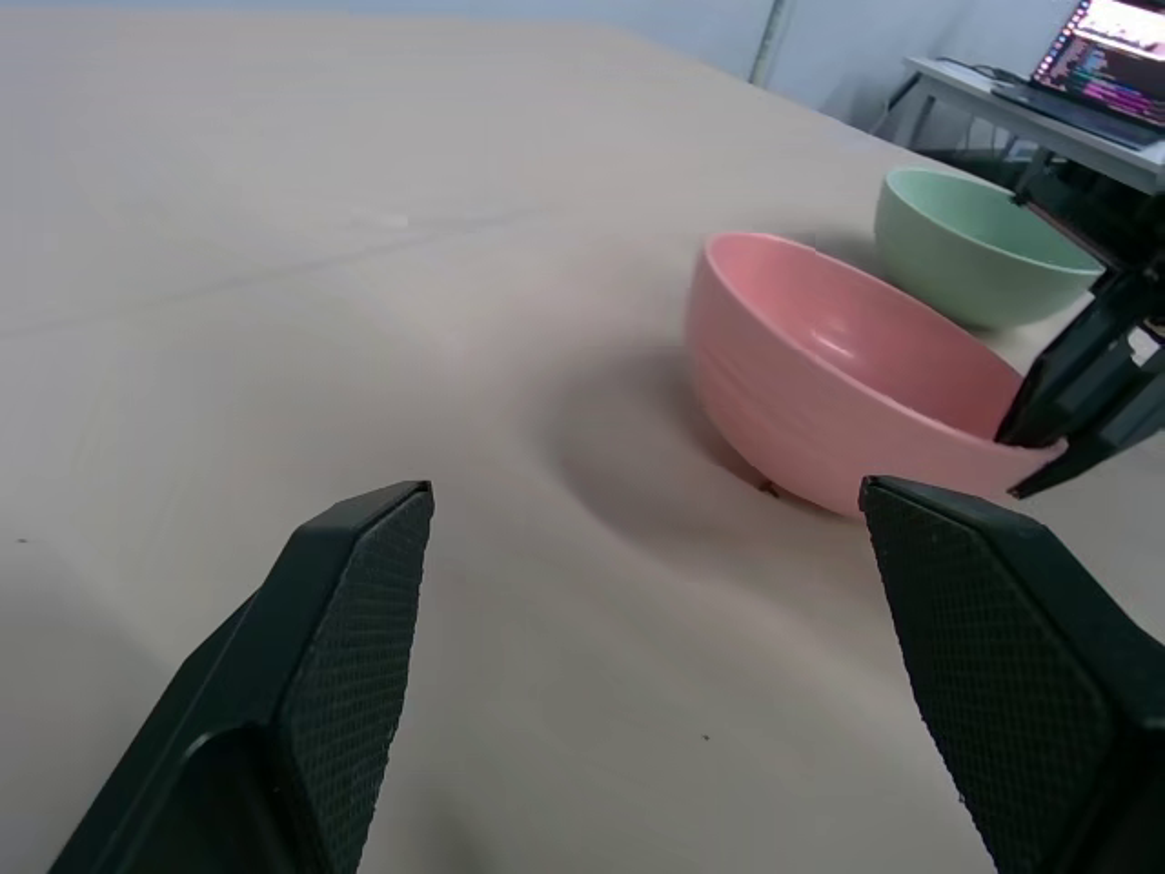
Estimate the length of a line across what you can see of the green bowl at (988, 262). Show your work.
True span ≈ 11.3 cm
Endpoints: (883, 191), (1058, 309)
Apparent span = sqrt((1058 - 883)^2 + (309 - 191)^2) = 211 px
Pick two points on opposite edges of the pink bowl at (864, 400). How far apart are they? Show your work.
True span ≈ 11.2 cm
Endpoints: (688, 317), (1025, 476)
Apparent span = sqrt((1025 - 688)^2 + (476 - 317)^2) = 373 px
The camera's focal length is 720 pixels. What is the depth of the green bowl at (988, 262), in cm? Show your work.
Distance from the camera = focal length * true span / apparent span = 720 * 11.3 / 211 = 38.6 cm
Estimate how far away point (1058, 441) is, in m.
0.21
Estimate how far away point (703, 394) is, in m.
0.24
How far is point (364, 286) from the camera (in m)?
0.31
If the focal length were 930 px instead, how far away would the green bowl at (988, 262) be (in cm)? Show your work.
Distance from the camera = focal length * true span / apparent span = 930 * 11.3 / 211 = 49.8 cm
